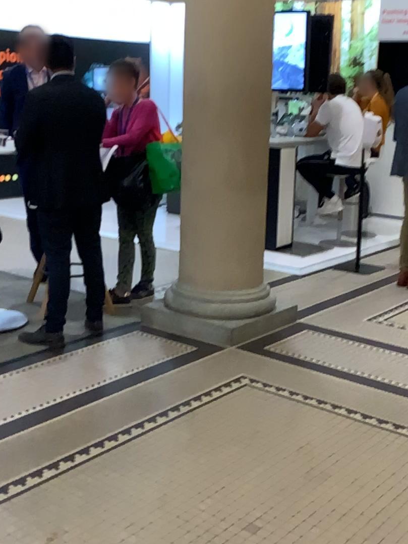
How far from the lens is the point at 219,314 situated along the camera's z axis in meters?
4.77

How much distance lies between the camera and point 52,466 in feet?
10.3

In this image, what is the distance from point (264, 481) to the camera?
308 cm

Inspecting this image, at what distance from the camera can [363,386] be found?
160 inches

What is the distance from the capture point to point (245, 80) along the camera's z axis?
4.54 metres

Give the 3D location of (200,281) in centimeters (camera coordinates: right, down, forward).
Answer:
(-2, 5, 484)

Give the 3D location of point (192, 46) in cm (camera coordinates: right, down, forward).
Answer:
(-6, -129, 456)

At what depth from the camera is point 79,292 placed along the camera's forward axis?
4693 millimetres

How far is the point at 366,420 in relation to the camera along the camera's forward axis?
12.0 ft

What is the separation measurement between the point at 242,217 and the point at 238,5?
1.20 metres

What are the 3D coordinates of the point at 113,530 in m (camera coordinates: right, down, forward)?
(-0.30, 0.87, 2.73)

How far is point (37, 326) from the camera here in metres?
4.76

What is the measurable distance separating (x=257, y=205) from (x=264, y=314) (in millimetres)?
676

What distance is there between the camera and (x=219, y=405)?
3.78 metres
